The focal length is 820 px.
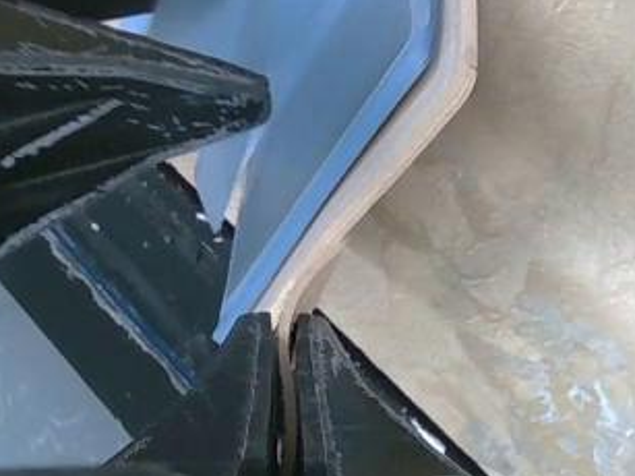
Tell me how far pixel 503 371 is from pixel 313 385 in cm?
12.9

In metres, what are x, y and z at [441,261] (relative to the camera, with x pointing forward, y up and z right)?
(0.224, -0.006, 0.034)

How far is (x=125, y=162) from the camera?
0.17 meters

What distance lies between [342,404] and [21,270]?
26.8 centimetres

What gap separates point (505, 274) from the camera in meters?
0.21

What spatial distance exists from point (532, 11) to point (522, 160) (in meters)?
0.04

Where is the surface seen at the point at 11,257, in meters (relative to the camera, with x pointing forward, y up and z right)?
(0.338, -0.008, -0.129)

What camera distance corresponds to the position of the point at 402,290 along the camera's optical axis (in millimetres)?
235

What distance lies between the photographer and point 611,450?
0.692ft

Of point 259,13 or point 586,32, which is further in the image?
point 259,13

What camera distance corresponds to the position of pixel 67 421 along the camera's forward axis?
1.152 ft

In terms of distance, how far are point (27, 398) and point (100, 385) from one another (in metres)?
0.06

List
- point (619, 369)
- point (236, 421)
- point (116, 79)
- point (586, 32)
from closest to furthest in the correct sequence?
point (236, 421)
point (116, 79)
point (586, 32)
point (619, 369)

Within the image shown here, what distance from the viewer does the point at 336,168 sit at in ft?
0.51

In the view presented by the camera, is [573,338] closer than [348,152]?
No

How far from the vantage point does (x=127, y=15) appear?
7.76 inches

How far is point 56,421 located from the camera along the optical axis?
35.6 cm

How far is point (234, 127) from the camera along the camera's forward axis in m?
0.18

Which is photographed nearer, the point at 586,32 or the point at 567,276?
the point at 586,32

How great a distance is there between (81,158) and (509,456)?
0.14 metres

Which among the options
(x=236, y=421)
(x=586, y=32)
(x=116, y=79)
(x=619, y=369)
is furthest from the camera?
(x=619, y=369)

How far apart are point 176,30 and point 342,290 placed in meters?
0.09

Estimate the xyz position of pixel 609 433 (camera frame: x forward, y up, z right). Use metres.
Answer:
(0.210, -0.050, 0.075)
